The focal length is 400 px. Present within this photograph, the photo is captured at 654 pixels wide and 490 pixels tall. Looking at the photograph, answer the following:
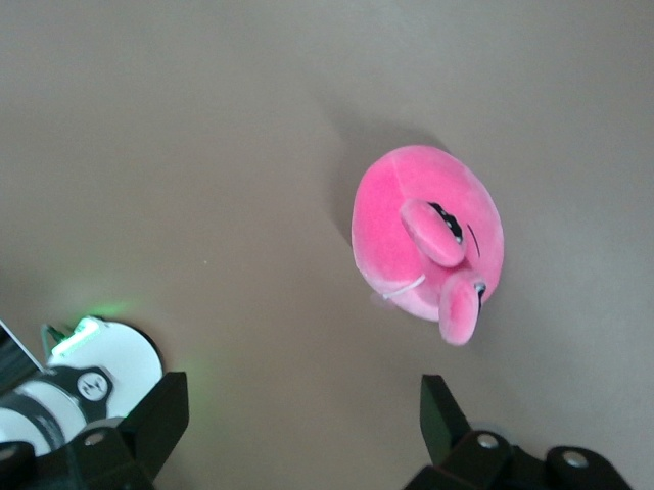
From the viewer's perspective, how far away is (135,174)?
0.530 meters

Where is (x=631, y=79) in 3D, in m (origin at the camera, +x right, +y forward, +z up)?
(0.287, 0.374, 0.162)

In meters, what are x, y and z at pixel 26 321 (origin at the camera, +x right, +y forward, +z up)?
(-0.512, 0.661, -0.121)

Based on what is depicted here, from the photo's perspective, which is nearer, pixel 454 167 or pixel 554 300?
pixel 454 167

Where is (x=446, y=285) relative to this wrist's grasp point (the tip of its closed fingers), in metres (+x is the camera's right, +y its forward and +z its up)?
(0.105, 0.160, 0.033)

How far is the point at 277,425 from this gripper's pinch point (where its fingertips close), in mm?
483

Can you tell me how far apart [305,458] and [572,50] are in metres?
0.623

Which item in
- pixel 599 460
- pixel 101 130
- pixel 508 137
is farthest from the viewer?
pixel 101 130

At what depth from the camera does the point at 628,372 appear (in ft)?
1.488

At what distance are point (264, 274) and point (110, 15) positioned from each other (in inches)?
14.44

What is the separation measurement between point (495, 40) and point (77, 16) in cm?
49.3

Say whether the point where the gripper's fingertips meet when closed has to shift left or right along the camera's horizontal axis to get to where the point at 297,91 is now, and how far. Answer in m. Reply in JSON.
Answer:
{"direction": "left", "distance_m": 0.026}

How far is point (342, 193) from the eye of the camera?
47.2 centimetres

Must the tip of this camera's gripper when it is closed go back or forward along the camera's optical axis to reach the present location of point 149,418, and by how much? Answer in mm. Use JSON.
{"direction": "back", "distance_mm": 44}

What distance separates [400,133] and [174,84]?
0.923ft

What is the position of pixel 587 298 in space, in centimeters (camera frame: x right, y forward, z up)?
(28.9, 44.1, -5.5)

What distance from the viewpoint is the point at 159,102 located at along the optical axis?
19.41 inches

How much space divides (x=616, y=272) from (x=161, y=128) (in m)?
0.561

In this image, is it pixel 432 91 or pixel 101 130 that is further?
pixel 101 130

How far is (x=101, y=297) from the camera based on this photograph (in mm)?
606

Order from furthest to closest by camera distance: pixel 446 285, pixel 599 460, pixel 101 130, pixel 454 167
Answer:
1. pixel 101 130
2. pixel 454 167
3. pixel 446 285
4. pixel 599 460

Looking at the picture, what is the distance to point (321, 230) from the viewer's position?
0.491 metres

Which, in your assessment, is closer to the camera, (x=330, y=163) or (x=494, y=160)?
(x=494, y=160)

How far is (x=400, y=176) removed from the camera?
367 mm

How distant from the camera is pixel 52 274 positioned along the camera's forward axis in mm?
617

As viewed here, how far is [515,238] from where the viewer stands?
1.447 ft

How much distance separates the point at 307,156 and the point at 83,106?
0.314m
